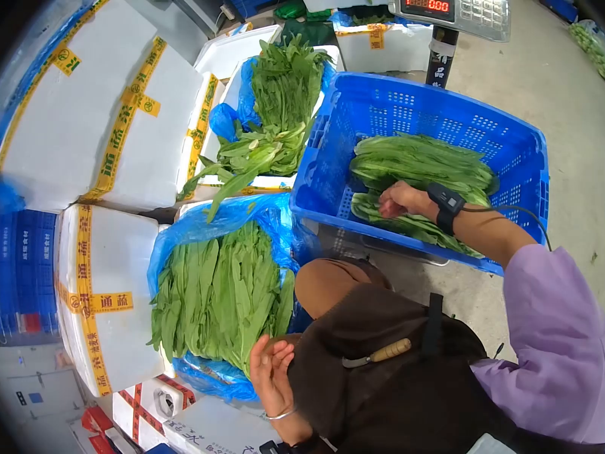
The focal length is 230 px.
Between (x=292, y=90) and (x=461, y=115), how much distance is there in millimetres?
543

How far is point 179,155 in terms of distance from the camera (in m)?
0.744

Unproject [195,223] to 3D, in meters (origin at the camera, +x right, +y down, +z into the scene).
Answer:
(-0.314, -0.014, 0.634)

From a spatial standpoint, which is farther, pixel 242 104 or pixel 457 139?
pixel 242 104

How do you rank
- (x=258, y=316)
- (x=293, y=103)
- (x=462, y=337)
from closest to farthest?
(x=462, y=337), (x=258, y=316), (x=293, y=103)

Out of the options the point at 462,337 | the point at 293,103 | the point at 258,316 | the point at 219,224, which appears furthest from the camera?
the point at 293,103

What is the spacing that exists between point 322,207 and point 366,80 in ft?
1.210

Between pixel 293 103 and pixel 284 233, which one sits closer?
pixel 284 233

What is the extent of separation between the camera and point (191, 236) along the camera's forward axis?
599 mm

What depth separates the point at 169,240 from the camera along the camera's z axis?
60.4 cm

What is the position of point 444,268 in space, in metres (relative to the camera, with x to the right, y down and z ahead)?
(0.525, 0.150, 0.737)

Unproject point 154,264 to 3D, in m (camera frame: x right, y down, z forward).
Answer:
(-0.475, 0.109, 0.627)

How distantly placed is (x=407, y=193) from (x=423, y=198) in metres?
0.040

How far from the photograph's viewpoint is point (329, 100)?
0.502 m

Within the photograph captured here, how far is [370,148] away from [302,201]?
33.5 centimetres

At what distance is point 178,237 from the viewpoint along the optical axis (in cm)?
60.4

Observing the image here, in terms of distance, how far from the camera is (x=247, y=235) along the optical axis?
67.0 centimetres

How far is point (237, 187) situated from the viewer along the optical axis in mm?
669

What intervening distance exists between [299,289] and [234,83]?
0.864 metres

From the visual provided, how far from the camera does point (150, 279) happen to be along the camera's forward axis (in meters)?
0.640

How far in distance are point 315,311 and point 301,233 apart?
23.9 cm

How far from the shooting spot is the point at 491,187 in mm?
550

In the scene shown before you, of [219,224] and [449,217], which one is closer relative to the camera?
[449,217]
